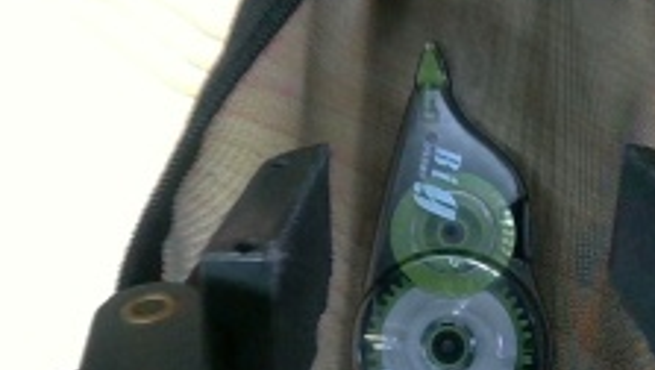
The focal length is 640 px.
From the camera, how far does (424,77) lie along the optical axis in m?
0.17

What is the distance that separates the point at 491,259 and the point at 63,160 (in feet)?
0.42

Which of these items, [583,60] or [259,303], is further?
[583,60]

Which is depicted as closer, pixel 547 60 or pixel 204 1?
pixel 547 60

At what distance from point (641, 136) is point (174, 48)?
136 mm

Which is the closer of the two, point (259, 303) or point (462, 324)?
point (259, 303)

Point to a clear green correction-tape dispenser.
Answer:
(444, 312)

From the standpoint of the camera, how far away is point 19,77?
20.4 centimetres

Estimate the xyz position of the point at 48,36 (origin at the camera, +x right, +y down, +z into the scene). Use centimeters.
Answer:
(-8.4, -4.5, 20.5)

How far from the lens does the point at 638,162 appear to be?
9.0 cm

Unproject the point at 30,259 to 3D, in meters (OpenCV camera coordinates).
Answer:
(-0.083, 0.021, 0.193)

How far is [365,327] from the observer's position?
142mm

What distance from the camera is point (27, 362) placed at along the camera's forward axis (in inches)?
7.38

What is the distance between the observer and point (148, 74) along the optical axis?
19.6cm

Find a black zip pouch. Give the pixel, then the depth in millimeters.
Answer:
(647, 66), 166 millimeters

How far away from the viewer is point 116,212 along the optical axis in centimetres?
19.0

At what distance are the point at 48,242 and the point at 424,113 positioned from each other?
113 millimetres

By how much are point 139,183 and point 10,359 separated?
5.9cm

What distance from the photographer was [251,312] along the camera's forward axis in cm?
7.6
